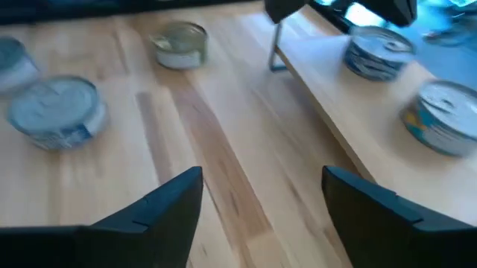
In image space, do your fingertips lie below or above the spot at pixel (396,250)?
above
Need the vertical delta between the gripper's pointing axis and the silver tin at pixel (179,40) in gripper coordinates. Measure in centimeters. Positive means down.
-6.0
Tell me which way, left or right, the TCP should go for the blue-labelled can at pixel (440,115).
right
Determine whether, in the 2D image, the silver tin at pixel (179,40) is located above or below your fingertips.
above
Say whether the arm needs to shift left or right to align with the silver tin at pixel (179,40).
left
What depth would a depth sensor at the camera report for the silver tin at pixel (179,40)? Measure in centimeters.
35.9
